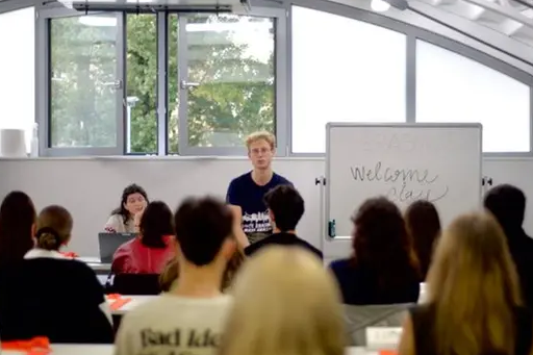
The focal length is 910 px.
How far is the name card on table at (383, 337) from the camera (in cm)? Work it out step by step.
Edges: (365, 337), (400, 337)
Actual size ≈ 12.7 cm
Size in the image = 400 - 365 = 35 px
Distance = focal length × actual size / size in the image = 910 × 12.7 / 35 = 330.2 cm
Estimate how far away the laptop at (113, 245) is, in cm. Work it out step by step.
Edges: (97, 235), (136, 235)
Actual size ≈ 26.7 cm
Size in the image = 136 - 97 = 39 px
Distance = focal length × actual size / size in the image = 910 × 26.7 / 39 = 623.0 cm
